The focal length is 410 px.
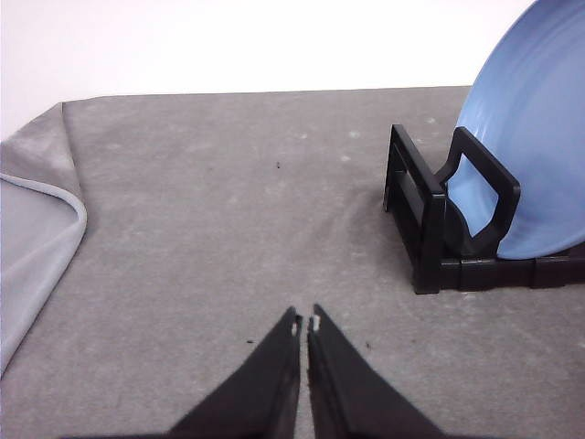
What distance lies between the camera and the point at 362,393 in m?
0.078

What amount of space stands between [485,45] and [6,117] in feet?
2.598

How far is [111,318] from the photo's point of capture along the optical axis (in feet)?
0.898

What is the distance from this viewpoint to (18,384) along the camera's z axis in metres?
0.233

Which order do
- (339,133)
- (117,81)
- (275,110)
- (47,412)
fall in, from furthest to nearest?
(117,81) → (275,110) → (339,133) → (47,412)

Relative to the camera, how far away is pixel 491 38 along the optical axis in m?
0.645

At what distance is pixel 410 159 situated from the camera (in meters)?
0.291

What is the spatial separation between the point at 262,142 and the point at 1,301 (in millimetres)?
315

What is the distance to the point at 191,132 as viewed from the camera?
1.808ft

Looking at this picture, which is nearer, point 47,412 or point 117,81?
point 47,412

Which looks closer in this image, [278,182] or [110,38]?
[278,182]

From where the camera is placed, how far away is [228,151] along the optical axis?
0.493m

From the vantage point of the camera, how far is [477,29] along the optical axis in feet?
2.096

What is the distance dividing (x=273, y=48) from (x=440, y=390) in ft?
1.877

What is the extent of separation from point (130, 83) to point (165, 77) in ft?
0.198

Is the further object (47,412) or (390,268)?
(390,268)

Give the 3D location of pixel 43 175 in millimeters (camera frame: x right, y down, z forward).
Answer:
(-280, -47, 447)

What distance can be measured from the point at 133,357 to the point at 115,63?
0.566 meters

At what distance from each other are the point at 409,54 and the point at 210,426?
2.236 feet

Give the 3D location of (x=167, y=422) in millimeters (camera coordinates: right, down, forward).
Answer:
(-69, 103, 212)

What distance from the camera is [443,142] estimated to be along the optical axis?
0.493m

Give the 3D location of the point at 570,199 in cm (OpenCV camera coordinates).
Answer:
(17.2, -1.2, 27.0)

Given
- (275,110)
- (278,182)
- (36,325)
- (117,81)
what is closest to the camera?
(36,325)
